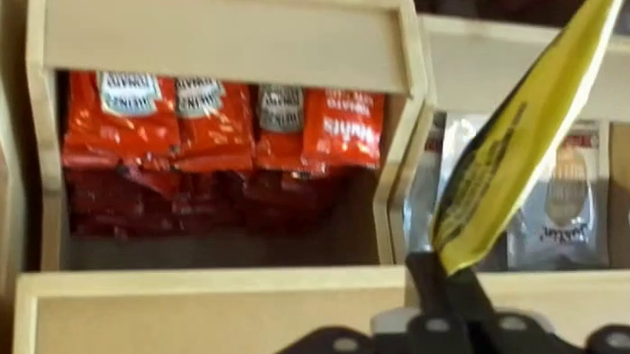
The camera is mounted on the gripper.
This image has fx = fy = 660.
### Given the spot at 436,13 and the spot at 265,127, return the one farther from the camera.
spot at 436,13

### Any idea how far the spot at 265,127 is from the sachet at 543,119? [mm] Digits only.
184

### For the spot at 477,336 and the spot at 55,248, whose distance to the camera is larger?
spot at 55,248

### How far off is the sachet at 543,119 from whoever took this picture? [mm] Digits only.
137

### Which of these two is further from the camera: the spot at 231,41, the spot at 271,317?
spot at 231,41

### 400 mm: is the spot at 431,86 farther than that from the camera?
No

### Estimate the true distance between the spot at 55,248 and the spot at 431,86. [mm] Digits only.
185

